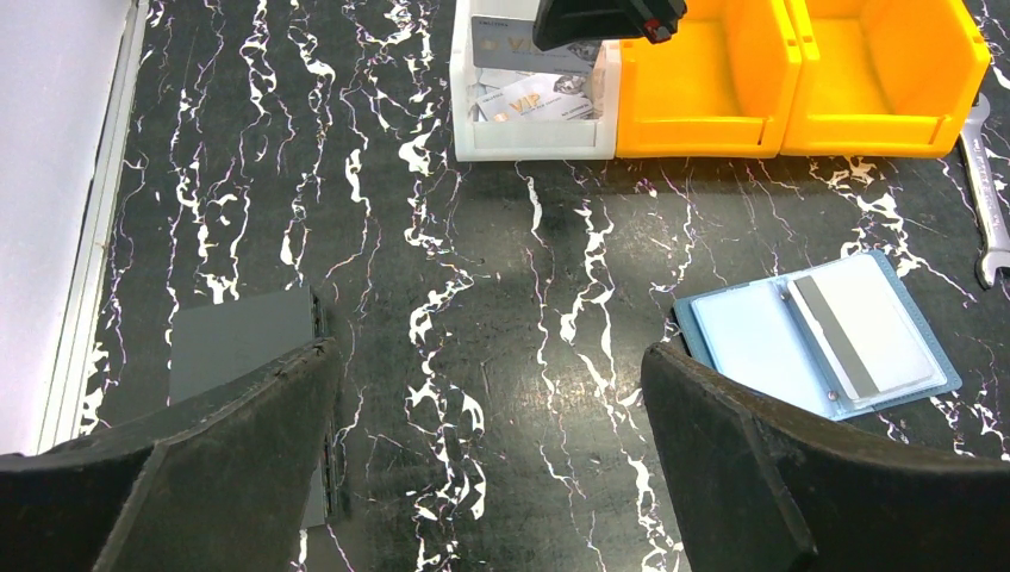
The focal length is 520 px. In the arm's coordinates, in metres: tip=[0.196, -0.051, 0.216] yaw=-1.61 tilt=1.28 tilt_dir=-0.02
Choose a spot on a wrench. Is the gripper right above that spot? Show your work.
Wrench: pixel (983, 203)
Going straight down, the gripper lands at: (509, 440)
Gap right in the picture ~ 0.357 m
Gap up in the picture ~ 0.166 m
Picture right, in the arm's axes = (cos(yaw), sin(yaw)) = (cos(-1.61), sin(-1.61)) = (-0.039, -0.999)
Picture up, in the arm's axes = (-sin(yaw), cos(yaw)) = (0.999, -0.039)
Move = gap right * picture right + gap up * picture up = 0.357 * (-0.039, -0.999) + 0.166 * (0.999, -0.039) = (0.152, -0.363) m
New position = tip + move = (0.196, -0.051) + (0.152, -0.363) = (0.348, -0.414) m
Length of the move = sqrt(0.152**2 + (-0.363)**2) = 0.394 m
Lined up (within 0.02 m)? 0.394 >= 0.02, so no
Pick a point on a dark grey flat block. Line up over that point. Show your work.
Dark grey flat block: pixel (238, 346)
Going straight down, the gripper lands at: (509, 440)
Gap right in the picture ~ -0.182 m
Gap up in the picture ~ 0.060 m
Picture right, in the arm's axes = (cos(yaw), sin(yaw)) = (cos(-1.61), sin(-1.61)) = (-0.039, -0.999)
Picture up, in the arm's axes = (-sin(yaw), cos(yaw)) = (0.999, -0.039)
Move = gap right * picture right + gap up * picture up = -0.182 * (-0.039, -0.999) + 0.060 * (0.999, -0.039) = (0.067, 0.179) m
New position = tip + move = (0.196, -0.051) + (0.067, 0.179) = (0.263, 0.128) m
Length of the move = sqrt(0.067**2 + 0.179**2) = 0.191 m
Lined up before moving (within 0.02 m)? 0.191 >= 0.02, so no
